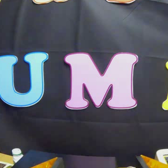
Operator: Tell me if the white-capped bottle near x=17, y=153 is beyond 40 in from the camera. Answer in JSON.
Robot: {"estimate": false}
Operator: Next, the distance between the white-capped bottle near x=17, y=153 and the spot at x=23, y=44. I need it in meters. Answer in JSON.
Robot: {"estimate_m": 0.654}
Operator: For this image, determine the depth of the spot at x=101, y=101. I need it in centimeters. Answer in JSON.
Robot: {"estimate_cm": 80.5}
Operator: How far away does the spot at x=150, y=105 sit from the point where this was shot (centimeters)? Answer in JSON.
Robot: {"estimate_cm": 78.4}
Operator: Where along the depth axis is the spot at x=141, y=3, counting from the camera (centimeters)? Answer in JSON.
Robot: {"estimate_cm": 76.8}
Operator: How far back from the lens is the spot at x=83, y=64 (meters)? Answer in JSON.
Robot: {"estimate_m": 0.805}
